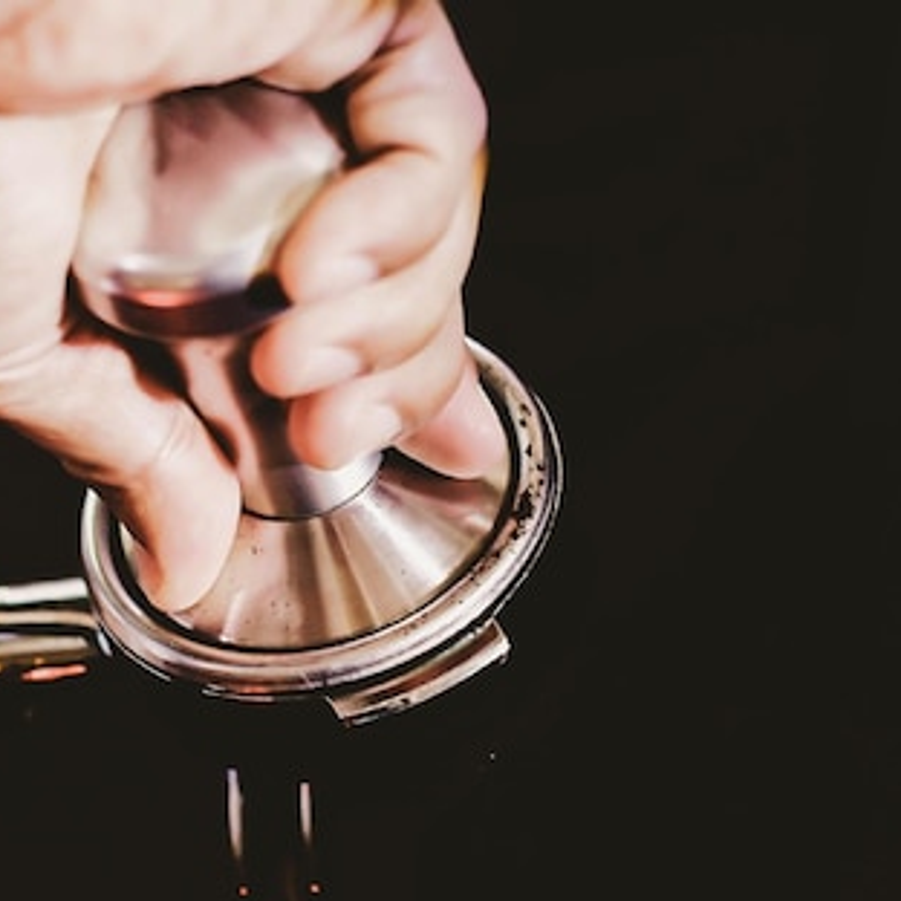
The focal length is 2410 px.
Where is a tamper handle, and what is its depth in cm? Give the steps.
Pixel: (215, 261)
Opposite edges: (180, 93), (267, 515)
Apparent span = √((267 − 180)² + (515 − 93)²) = 431 px
True span ≈ 6.0 cm
Distance from the camera = focal length × true span ÷ apparent span = 2410 × 6.0 ÷ 431 = 33.5 cm
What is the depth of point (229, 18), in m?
0.325
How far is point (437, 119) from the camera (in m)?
0.345
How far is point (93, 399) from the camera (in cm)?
38.3
